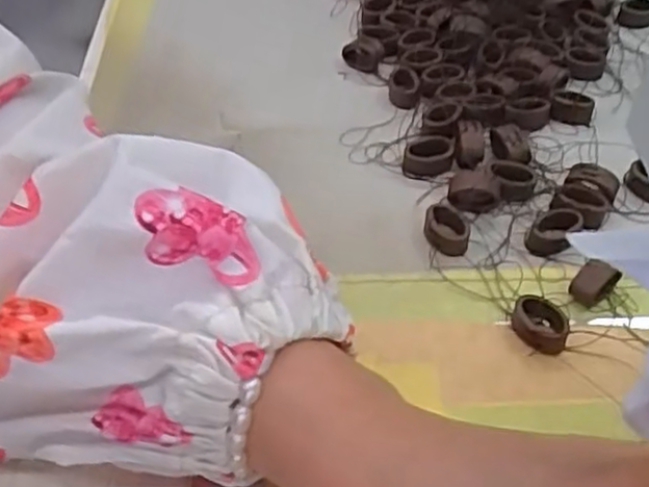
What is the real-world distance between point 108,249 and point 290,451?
0.07 meters

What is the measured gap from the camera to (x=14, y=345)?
190 millimetres

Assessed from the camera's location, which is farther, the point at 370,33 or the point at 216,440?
the point at 370,33

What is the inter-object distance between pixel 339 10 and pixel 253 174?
205mm

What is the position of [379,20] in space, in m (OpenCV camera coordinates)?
(0.028, -0.114, 0.375)

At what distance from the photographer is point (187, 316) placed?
190 millimetres

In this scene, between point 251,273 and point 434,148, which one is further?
point 434,148

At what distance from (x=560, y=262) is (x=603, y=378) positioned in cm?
5.1

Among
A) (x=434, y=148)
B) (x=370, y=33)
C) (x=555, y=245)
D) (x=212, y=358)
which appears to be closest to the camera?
(x=212, y=358)

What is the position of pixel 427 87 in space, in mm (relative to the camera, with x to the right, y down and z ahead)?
(49, -73, 344)

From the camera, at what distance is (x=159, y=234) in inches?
7.38

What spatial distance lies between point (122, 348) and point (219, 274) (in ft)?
0.10

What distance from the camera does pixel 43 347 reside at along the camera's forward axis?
0.620 ft

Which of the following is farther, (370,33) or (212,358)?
(370,33)

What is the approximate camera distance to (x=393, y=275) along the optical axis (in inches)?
10.82

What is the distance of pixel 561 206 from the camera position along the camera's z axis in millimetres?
283

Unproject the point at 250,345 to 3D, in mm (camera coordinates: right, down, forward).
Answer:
(-19, 26, 185)

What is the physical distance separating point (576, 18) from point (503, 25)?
0.133 ft

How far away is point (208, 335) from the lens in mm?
187

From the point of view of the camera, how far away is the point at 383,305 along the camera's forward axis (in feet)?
0.88

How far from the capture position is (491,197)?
28.8cm

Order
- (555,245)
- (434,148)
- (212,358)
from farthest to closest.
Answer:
(434,148)
(555,245)
(212,358)

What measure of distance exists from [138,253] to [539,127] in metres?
0.21
